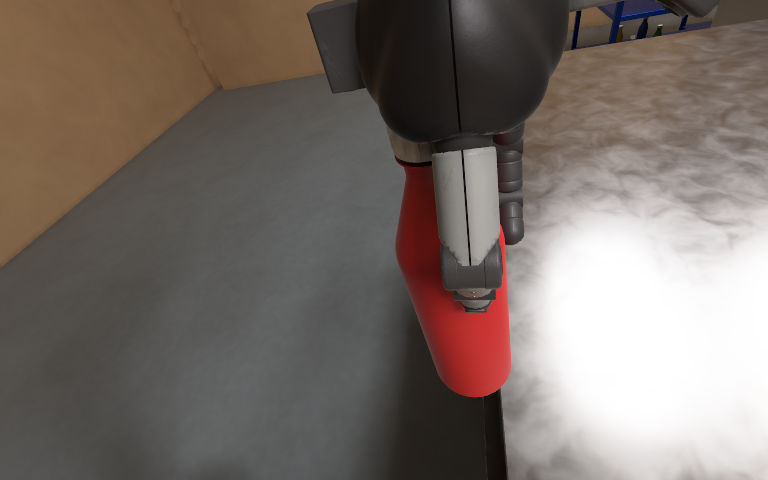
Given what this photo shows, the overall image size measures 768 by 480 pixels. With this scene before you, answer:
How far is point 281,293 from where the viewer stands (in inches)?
74.70

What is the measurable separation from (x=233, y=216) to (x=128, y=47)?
9.214ft

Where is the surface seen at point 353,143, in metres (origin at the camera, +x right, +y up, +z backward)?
(-0.257, 0.813, -2.987)

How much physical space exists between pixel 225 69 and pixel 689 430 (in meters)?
5.580

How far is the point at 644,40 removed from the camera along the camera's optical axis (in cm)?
111.4

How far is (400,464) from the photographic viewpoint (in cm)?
120.4

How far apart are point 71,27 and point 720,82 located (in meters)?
4.665

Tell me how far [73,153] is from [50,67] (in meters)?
0.729

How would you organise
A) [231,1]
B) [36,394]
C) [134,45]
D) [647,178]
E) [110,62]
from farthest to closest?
1. [231,1]
2. [134,45]
3. [110,62]
4. [36,394]
5. [647,178]

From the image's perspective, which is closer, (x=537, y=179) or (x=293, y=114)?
(x=537, y=179)

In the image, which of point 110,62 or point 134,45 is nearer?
point 110,62

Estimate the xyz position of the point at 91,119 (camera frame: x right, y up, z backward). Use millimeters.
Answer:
(-2797, 1152, -3390)

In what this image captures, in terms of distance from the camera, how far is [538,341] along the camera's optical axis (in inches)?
18.90

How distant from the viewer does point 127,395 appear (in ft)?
5.346

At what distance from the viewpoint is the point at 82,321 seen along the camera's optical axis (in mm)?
2062

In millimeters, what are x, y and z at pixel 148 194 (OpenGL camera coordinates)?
(-2048, 396, -3083)

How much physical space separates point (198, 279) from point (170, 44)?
375.6 cm

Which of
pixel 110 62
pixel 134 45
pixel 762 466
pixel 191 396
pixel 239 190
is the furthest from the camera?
pixel 134 45

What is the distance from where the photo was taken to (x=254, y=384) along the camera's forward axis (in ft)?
5.042

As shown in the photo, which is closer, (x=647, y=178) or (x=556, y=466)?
(x=556, y=466)

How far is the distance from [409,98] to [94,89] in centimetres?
457.0

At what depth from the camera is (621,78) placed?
966mm

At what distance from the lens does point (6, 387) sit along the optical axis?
5.955ft
